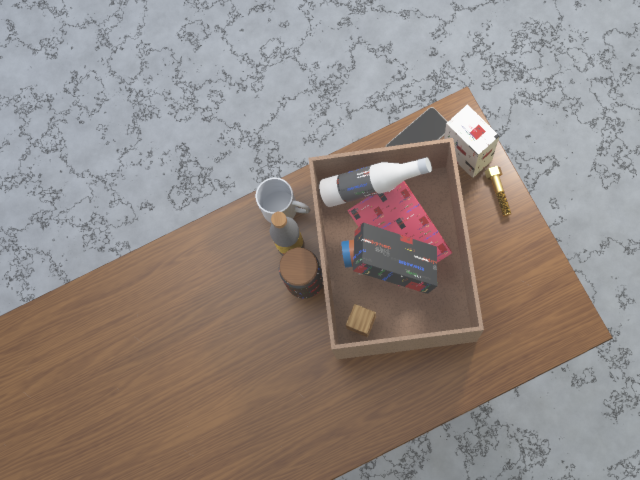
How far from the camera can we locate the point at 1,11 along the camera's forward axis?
10.127 ft

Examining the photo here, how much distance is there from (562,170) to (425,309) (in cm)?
95.1

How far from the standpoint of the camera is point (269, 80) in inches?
116.46

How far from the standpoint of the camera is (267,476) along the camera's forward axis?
202.3 cm

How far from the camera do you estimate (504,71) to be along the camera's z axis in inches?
114.39

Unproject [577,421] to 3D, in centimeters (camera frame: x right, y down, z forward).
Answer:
(70.4, 49.6, 264.8)

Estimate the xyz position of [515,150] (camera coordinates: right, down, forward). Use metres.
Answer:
(0.574, -0.263, 2.844)

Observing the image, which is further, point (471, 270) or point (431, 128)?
point (431, 128)

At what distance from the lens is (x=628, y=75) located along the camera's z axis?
287.2 cm

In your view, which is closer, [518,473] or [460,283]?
[460,283]

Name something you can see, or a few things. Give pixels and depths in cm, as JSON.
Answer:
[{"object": "box", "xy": [471, 140], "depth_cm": 199.3}, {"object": "bottle", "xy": [285, 233], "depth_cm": 196.4}]

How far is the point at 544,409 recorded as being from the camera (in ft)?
8.736

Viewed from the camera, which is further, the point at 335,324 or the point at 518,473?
the point at 518,473

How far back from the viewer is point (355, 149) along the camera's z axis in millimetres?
2178

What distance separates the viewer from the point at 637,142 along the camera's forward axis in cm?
282.1

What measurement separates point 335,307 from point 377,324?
9.8 centimetres

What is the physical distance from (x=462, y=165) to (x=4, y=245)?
4.867 feet

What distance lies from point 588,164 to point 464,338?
1055 millimetres
